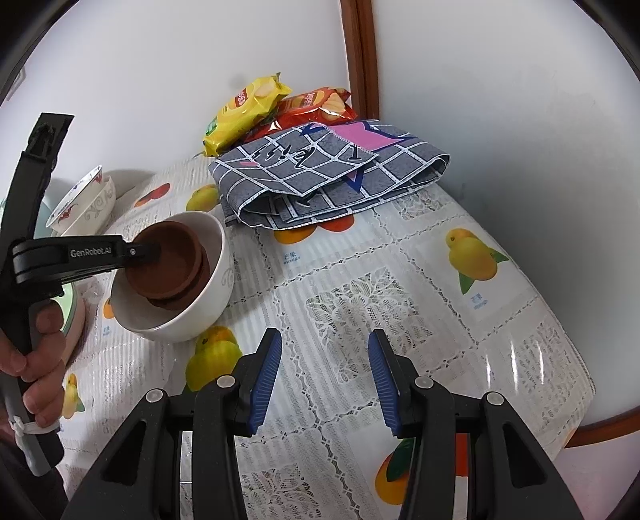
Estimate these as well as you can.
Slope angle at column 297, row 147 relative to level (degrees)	30 deg
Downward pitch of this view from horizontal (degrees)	50 deg
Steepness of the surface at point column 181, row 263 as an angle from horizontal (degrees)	19 deg
